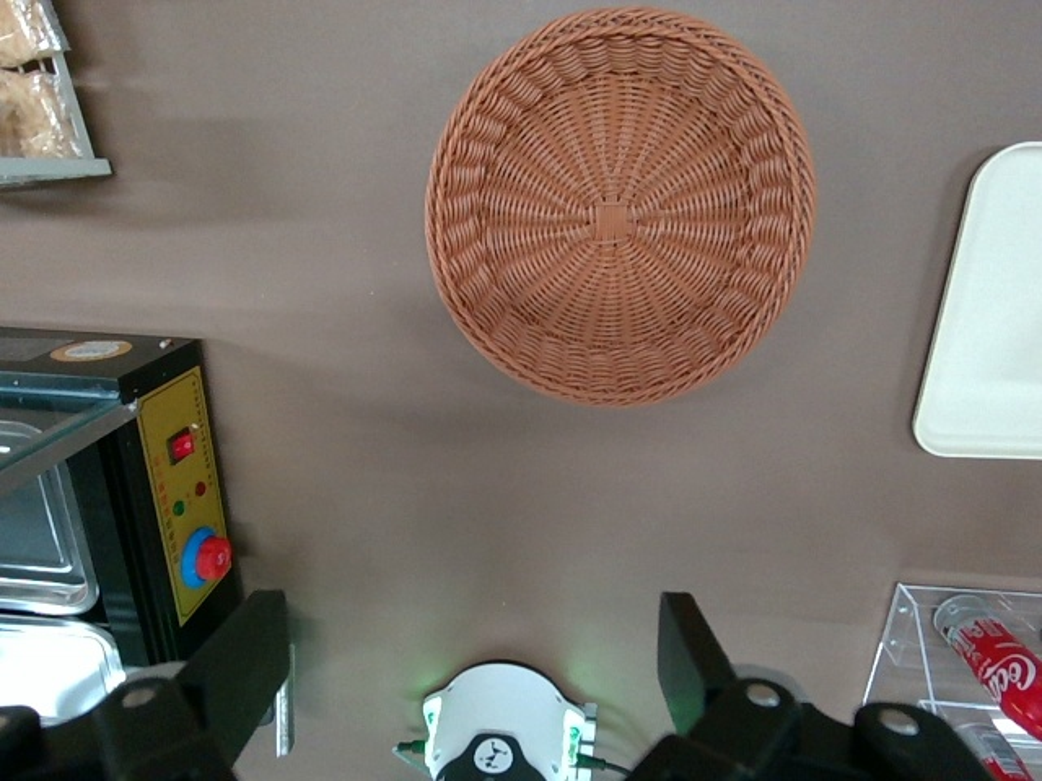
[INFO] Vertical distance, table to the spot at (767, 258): 39 mm
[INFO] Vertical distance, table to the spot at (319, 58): 0 mm
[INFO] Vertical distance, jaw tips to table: 424 mm
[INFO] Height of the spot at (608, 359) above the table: 23 mm
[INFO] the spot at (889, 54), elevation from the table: 0 mm
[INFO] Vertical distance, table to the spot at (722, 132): 16 mm
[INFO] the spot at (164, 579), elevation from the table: 109 mm
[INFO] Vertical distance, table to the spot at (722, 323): 31 mm
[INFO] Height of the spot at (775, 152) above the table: 47 mm
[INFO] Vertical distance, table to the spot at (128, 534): 124 mm
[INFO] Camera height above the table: 556 mm
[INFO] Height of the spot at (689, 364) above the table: 42 mm
